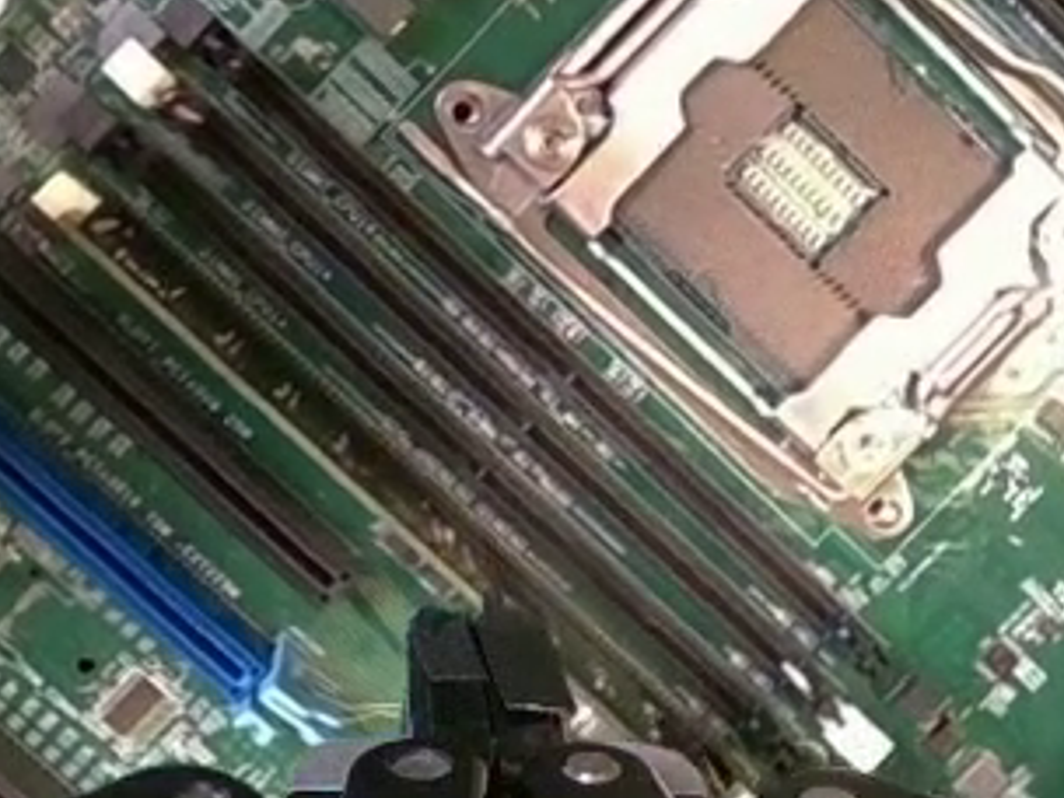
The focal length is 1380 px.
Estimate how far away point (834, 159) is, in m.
0.218
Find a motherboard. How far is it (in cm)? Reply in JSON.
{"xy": [421, 110], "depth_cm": 21.6}
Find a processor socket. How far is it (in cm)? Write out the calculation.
Pixel: (796, 180)
Edge pixels: (631, 353), (969, 8)
Size in pixels = √((969 − 631)² + (353 − 8)²) = 483 px
Real size ≈ 7.4 cm
Distance = focal length × real size / size in pixels = 1380 × 7.4 / 483 = 21.1 cm
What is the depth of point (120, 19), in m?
0.208
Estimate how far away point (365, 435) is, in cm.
21.9
